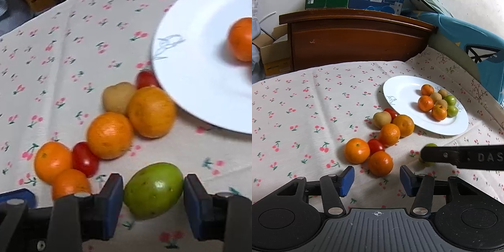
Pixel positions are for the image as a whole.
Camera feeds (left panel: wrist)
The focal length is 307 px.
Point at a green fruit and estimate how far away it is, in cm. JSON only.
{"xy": [153, 190], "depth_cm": 13.9}
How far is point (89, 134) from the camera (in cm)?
20.7
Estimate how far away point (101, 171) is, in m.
0.216
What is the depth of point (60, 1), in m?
0.489
